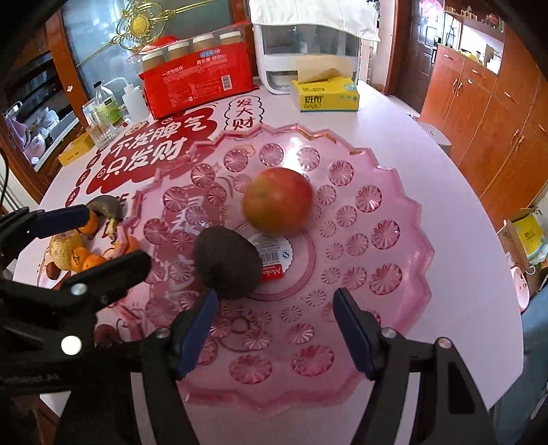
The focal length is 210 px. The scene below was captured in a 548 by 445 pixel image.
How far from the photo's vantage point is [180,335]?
0.073 metres

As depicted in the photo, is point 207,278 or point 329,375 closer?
point 329,375

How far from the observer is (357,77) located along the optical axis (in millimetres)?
389

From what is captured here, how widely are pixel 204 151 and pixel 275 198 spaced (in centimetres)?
12.0

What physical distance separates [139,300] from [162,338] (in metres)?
0.152

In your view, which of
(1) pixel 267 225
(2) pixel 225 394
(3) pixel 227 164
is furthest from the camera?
(3) pixel 227 164

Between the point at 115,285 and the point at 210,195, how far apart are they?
17.3cm

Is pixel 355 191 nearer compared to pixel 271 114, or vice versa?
pixel 355 191

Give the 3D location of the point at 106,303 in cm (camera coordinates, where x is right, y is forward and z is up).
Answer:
(-7.3, 6.6, -3.0)

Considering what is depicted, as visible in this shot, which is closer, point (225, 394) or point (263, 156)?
point (225, 394)

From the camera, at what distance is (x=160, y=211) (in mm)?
195

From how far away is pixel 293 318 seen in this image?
6.59 inches

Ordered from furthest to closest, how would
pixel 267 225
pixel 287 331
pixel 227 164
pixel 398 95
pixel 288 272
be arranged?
pixel 398 95, pixel 227 164, pixel 288 272, pixel 267 225, pixel 287 331

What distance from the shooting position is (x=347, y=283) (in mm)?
172

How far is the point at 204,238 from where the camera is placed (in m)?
0.173

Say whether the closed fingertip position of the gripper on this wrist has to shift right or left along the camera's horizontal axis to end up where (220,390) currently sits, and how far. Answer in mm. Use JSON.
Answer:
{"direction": "left", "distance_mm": 34}

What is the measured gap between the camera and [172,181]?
0.677 ft

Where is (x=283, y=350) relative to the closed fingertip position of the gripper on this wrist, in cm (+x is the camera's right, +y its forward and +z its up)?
(0.5, 0.8, -4.7)

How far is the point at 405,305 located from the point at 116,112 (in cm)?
83.4

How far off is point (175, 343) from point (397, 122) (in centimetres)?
52.5

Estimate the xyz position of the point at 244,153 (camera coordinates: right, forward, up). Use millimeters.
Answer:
(-36, 235, 98)

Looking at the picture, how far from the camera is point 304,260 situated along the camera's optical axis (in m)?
0.208

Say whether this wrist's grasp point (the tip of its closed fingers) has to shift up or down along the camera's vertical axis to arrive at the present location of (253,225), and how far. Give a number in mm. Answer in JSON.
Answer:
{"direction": "up", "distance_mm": 46}

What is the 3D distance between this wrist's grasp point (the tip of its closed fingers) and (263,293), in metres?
0.067

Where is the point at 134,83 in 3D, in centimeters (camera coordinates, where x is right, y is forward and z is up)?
(-43.8, 40.8, 47.4)

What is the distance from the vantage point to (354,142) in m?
0.315

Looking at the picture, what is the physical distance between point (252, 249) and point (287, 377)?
10.0 cm
